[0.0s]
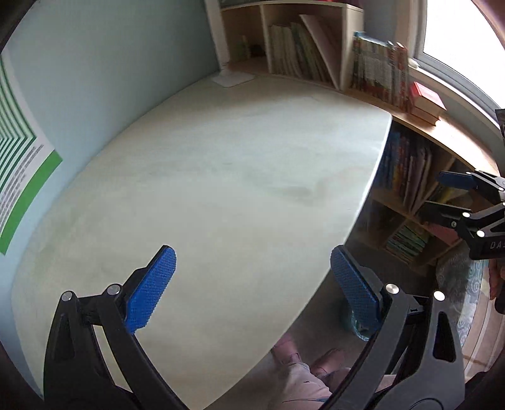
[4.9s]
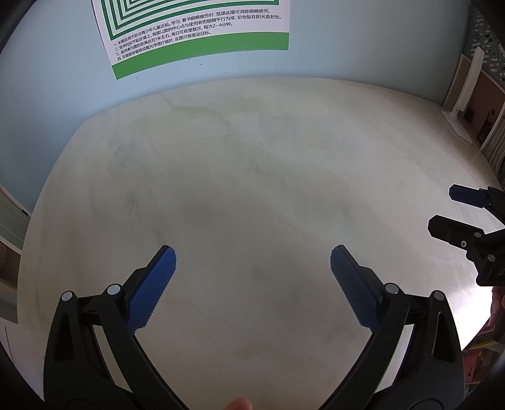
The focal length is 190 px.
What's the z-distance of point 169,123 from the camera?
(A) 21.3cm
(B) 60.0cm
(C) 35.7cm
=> C
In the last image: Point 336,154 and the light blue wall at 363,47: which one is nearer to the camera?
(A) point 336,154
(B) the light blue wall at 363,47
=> A
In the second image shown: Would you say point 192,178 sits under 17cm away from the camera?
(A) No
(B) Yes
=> A
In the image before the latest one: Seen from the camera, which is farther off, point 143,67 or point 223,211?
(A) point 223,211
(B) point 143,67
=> B
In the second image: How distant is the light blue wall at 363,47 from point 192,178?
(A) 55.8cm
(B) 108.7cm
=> A
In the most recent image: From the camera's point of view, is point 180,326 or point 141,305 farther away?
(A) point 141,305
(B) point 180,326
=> B
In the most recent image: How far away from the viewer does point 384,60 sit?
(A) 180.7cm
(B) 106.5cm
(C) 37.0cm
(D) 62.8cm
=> C
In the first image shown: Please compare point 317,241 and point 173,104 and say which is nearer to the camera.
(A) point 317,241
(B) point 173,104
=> A
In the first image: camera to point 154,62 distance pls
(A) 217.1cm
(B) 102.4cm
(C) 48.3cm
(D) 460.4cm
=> C
